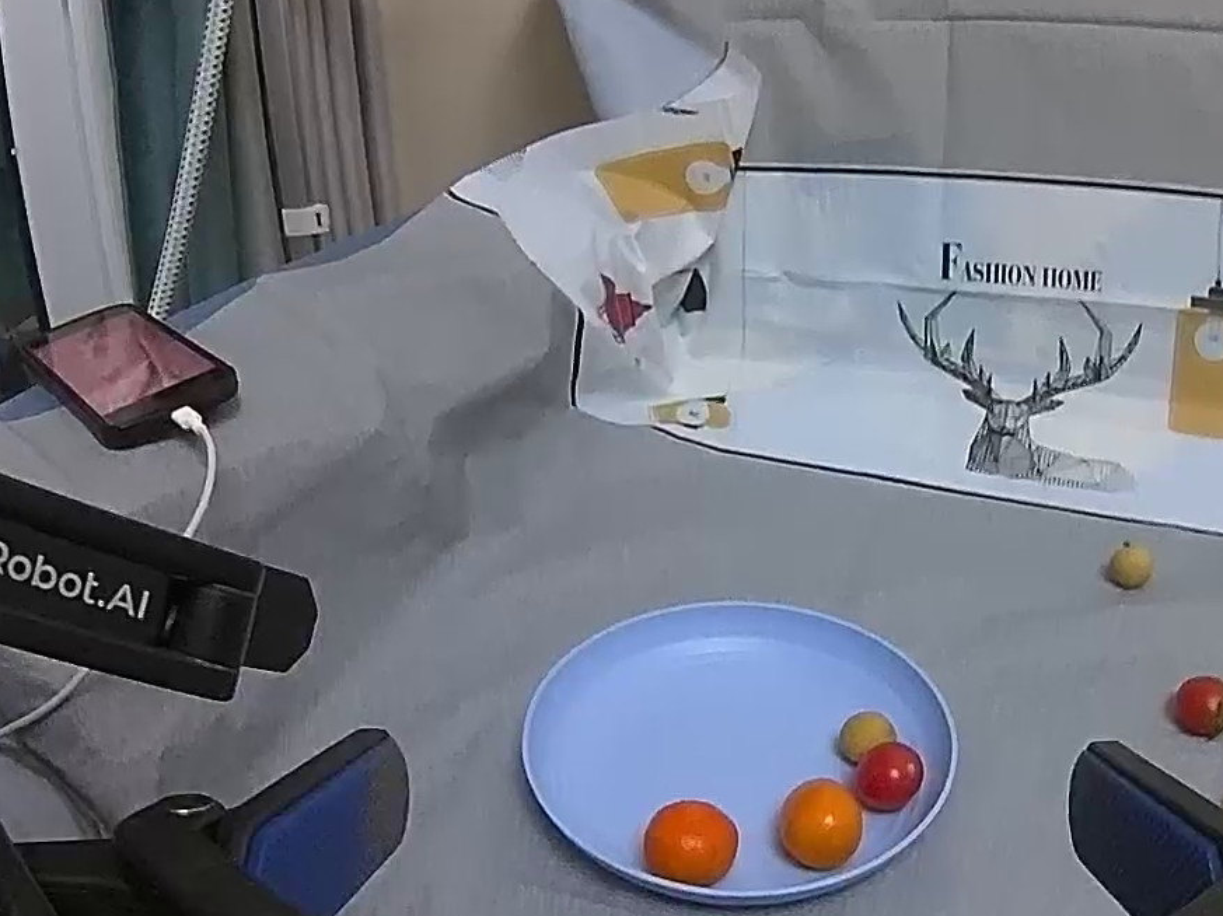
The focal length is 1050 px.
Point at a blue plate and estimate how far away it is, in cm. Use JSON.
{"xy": [722, 706], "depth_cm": 50.7}
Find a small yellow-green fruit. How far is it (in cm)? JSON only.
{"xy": [870, 724], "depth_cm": 47.2}
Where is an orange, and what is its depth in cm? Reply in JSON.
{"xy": [823, 820], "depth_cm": 41.2}
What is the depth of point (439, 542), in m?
0.61
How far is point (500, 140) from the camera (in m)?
1.12
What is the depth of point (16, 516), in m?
0.12
